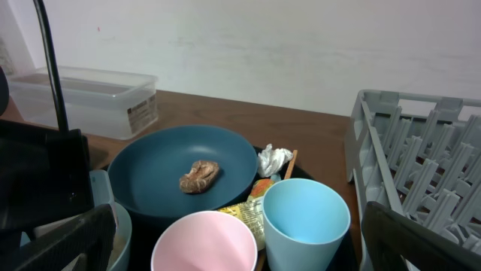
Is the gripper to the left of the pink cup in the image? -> no
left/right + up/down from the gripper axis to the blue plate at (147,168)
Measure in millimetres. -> left by 143mm and down by 134mm
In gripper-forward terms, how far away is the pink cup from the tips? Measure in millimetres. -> around 83mm
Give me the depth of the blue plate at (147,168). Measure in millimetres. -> around 380mm
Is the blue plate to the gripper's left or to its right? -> left
